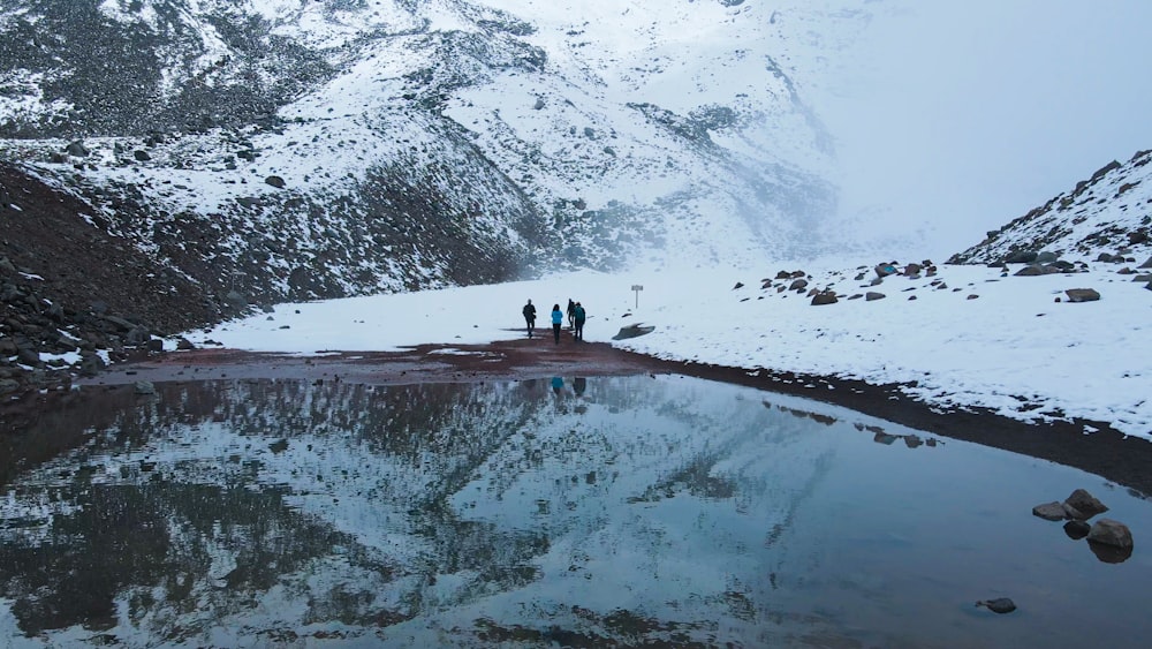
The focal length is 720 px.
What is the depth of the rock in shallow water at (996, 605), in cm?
618.2
